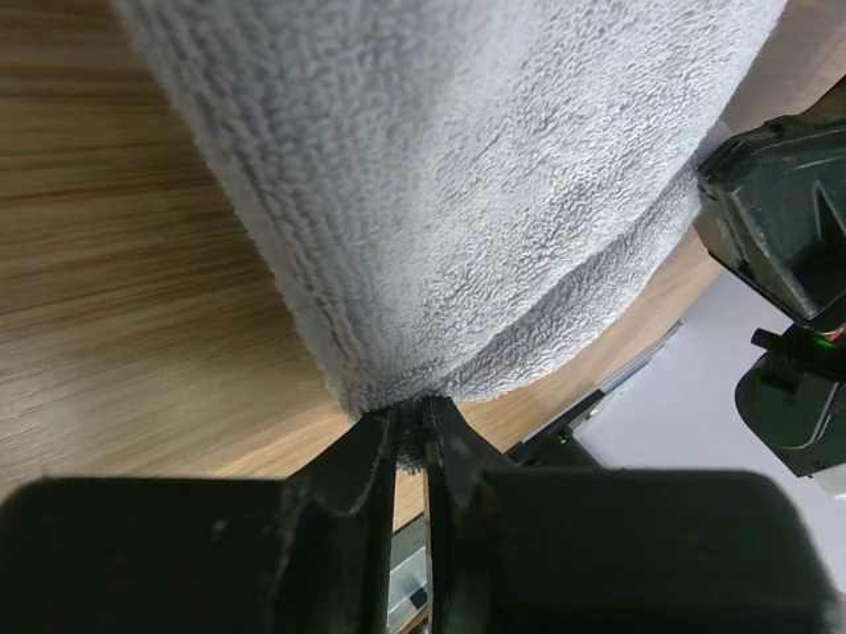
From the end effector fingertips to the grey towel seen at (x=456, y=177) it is 74 mm.
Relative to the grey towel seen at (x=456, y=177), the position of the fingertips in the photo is lower.
